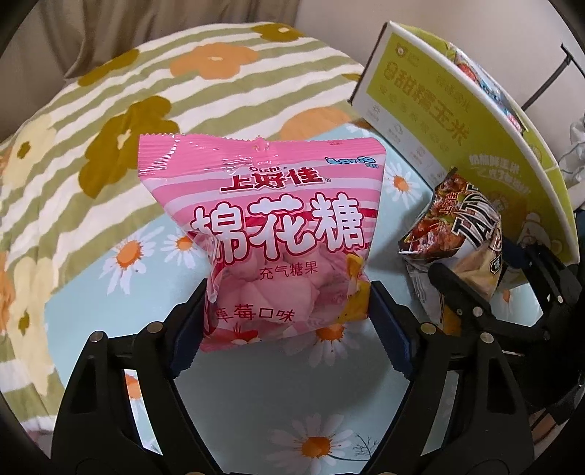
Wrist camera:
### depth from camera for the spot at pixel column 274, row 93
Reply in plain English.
The spot at pixel column 274, row 93 sits about 0.51m away.

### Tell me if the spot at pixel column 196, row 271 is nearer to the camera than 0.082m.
Nope

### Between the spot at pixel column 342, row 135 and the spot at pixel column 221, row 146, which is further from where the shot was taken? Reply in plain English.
That's the spot at pixel column 342, row 135.

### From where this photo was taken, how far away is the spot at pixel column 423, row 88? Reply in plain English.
The camera is 0.15m from the spot at pixel column 423, row 88.

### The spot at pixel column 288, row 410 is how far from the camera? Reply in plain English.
0.11m, roughly.

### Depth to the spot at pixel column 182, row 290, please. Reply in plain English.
It's roughly 0.13m from the lens.

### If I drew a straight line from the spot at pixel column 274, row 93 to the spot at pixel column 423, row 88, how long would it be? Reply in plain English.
~0.45m

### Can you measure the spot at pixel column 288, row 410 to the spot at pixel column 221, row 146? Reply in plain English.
That's roughly 0.16m.

